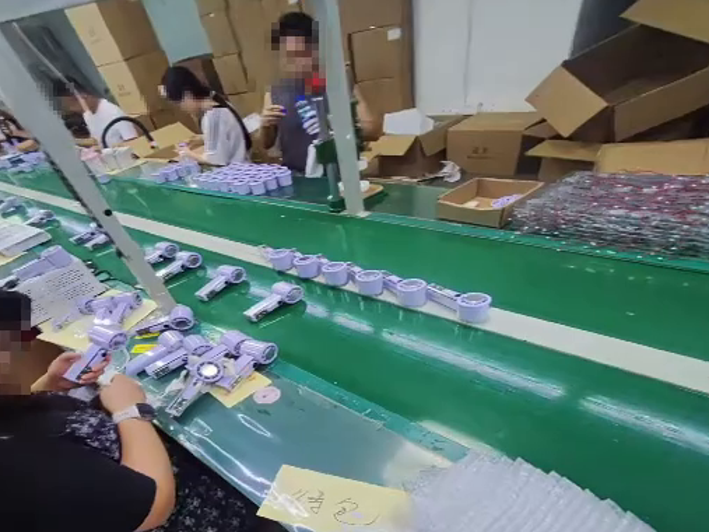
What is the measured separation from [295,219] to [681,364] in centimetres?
126.7

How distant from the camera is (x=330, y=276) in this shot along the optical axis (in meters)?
1.117

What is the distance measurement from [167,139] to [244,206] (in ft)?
4.432

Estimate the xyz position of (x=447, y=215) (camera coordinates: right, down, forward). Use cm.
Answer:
(25.5, -17.2, 144.3)

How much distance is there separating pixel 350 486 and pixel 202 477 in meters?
0.353

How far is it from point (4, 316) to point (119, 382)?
270 millimetres

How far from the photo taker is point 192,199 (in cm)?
235.7

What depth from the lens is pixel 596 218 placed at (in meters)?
1.181

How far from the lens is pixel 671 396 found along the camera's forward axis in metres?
0.736

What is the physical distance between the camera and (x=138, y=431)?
63.6cm

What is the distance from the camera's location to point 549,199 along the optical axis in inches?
51.02

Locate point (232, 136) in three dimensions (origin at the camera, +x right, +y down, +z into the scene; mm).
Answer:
(-643, -838, 2438)

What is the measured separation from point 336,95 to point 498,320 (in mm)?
861

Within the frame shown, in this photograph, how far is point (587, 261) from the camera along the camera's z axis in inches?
50.79

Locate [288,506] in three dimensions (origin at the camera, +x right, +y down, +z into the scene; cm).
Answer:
(-8.9, 46.1, 54.5)

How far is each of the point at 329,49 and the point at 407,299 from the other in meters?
0.790

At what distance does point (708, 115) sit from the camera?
8.764ft

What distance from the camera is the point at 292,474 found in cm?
60.5
